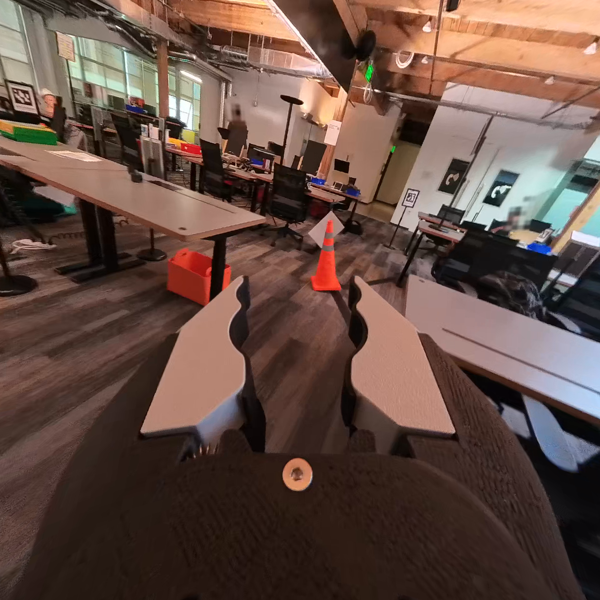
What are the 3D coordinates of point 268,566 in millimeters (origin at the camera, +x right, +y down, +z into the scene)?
(-5, 42, 40)

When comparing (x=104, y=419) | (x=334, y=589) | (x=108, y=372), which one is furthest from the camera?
(x=108, y=372)

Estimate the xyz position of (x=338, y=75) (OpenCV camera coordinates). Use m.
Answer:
(0.652, -3.827, 4.285)

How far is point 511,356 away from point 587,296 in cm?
238.2

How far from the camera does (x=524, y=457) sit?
0.056 meters

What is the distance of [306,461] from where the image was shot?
52 millimetres

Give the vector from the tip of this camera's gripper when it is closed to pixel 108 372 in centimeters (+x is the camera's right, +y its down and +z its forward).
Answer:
(-100.0, 39.5, 116.3)

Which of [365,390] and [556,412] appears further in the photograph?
[556,412]

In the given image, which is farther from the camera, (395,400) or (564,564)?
(395,400)

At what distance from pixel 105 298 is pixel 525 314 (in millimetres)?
2733

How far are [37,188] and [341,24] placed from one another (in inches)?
179.44

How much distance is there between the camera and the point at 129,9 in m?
4.915

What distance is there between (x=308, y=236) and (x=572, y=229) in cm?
485.7

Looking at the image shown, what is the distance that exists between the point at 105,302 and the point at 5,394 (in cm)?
76.5

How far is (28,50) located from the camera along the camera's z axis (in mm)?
4850

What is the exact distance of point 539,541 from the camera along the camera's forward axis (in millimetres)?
45

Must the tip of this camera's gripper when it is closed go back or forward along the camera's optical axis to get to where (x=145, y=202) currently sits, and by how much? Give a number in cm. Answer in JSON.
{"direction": "forward", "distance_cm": 126.5}

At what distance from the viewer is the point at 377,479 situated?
0.049 m

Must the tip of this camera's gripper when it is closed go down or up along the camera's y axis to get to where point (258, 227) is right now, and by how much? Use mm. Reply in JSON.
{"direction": "up", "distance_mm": 1173}

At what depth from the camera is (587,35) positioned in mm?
3502

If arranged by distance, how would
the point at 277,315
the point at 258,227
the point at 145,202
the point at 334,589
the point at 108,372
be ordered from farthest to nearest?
1. the point at 258,227
2. the point at 277,315
3. the point at 145,202
4. the point at 108,372
5. the point at 334,589

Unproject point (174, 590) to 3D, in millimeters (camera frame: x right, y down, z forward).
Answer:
(-19, 43, 37)

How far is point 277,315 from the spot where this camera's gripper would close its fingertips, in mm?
1988

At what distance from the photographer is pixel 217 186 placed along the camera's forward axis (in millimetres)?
3554

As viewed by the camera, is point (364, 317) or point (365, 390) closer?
point (365, 390)

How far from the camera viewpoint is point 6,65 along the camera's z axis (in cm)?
473.8

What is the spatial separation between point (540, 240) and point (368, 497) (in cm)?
682.3
